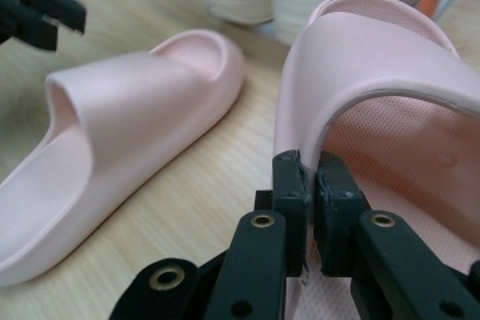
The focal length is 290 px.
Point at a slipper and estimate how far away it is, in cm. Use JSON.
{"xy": [136, 103], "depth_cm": 19.4}
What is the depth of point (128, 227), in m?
0.219
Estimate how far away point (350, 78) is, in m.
0.082
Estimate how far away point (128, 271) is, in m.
0.202
